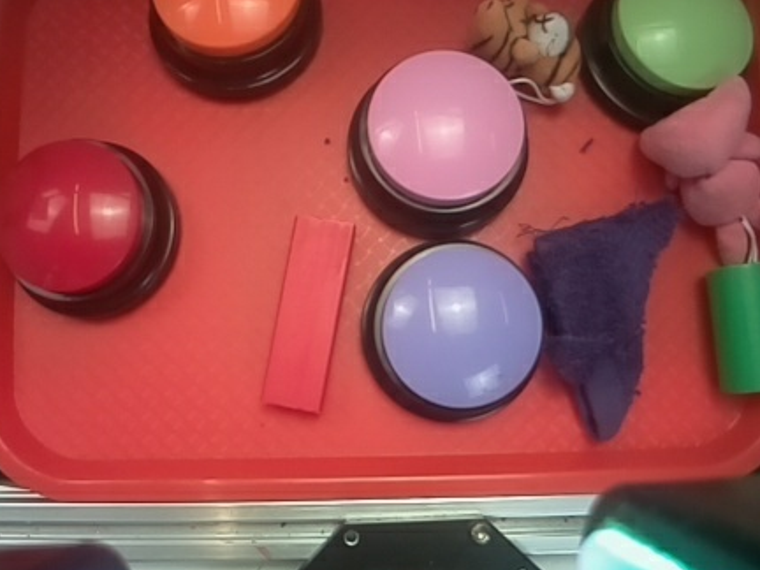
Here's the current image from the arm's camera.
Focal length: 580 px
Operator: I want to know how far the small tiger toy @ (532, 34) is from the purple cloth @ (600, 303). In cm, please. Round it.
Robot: It comes to 13 centimeters.
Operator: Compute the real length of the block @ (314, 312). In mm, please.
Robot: close to 89 millimeters
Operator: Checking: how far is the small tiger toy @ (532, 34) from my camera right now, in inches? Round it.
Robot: 10 inches from the camera.
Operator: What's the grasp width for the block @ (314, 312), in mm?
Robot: Probably around 27 millimeters.
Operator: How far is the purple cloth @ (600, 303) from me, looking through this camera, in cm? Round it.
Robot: The camera is 27 centimeters from the purple cloth @ (600, 303).
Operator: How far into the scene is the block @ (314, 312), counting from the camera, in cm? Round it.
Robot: Roughly 27 centimeters.
